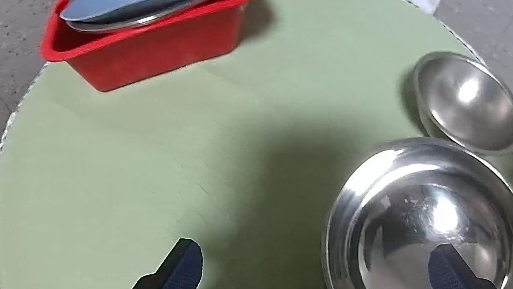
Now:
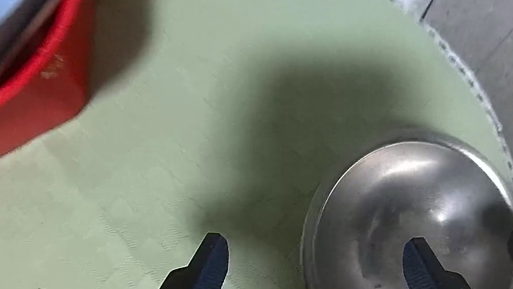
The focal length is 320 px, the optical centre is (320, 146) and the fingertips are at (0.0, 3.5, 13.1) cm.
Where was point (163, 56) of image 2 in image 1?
[290, 29]
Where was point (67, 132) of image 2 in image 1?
[223, 63]
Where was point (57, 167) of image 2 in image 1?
[220, 81]
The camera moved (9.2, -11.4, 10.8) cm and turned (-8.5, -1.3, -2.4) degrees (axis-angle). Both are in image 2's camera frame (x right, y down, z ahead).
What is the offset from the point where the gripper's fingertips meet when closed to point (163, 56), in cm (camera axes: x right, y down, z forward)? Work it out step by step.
Same point in image 1: (290, 29)
Lens distortion: too large to triangulate
Estimated depth ≈ 19.8 cm
Right of the camera ≈ -11.0 cm
Down from the camera ≈ -6.3 cm
Offset = (right, down, depth) − fingertips = (-11.0, -6.3, 19.8) − (0.0, 3.5, 13.1) = (-11.0, -9.8, 6.7) cm
Would the fingertips close on that exact spot? no
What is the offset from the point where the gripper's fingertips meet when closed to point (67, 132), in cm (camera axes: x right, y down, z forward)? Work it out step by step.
Same point in image 1: (223, 63)
Lens distortion: too large to triangulate
Estimated depth ≈ 16.7 cm
Right of the camera ≈ -17.2 cm
Down from the camera ≈ -0.9 cm
Offset = (right, down, depth) − fingertips = (-17.2, -0.9, 16.7) − (0.0, 3.5, 13.1) = (-17.2, -4.4, 3.6) cm
Would the fingertips close on that exact spot? no
